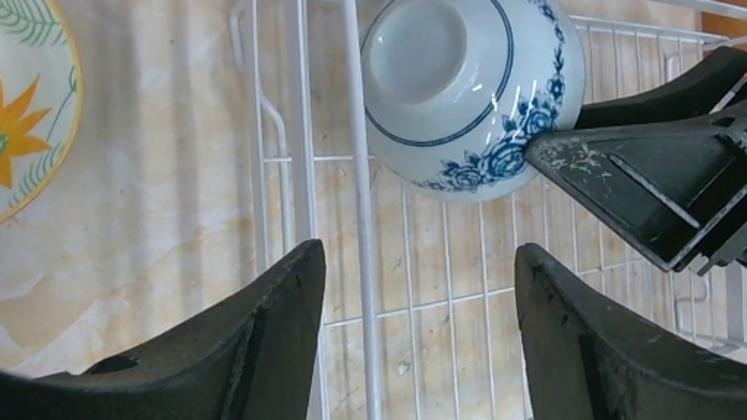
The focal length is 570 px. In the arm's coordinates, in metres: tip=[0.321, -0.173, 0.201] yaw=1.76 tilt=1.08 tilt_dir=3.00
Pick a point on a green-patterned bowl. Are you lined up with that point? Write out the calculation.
Green-patterned bowl: pixel (10, 68)
Where the gripper would land, going straight down: (242, 255)
Offset right in the image ~ -0.107 m
Offset up in the image ~ 0.076 m
Image right, in the arm's axes = (cos(yaw), sin(yaw)) = (cos(1.76), sin(1.76)) = (-0.188, 0.982)
Image up, in the arm's axes = (-sin(yaw), cos(yaw)) = (-0.982, -0.188)
Move = offset right * image right + offset up * image up = -0.107 * (-0.188, 0.982) + 0.076 * (-0.982, -0.188) = (-0.055, -0.119) m
Goal = tip + move = (0.321, -0.173) + (-0.055, -0.119) = (0.266, -0.292) m
Length of the move = sqrt((-0.055)**2 + (-0.119)**2) = 0.131 m
Lined up (within 0.02 m)? 0.131 >= 0.02, so no
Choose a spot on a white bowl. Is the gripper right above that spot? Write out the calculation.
White bowl: pixel (473, 63)
Where the gripper would land, going straight down: (242, 255)
Offset right in the image ~ 0.054 m
Offset up in the image ~ 0.076 m
Image right, in the arm's axes = (cos(yaw), sin(yaw)) = (cos(1.76), sin(1.76)) = (-0.188, 0.982)
Image up, in the arm's axes = (-sin(yaw), cos(yaw)) = (-0.982, -0.188)
Move = offset right * image right + offset up * image up = 0.054 * (-0.188, 0.982) + 0.076 * (-0.982, -0.188) = (-0.085, 0.039) m
Goal = tip + move = (0.321, -0.173) + (-0.085, 0.039) = (0.236, -0.134) m
Length of the move = sqrt((-0.085)**2 + 0.039**2) = 0.094 m
Lined up (within 0.02 m)? 0.094 >= 0.02, so no
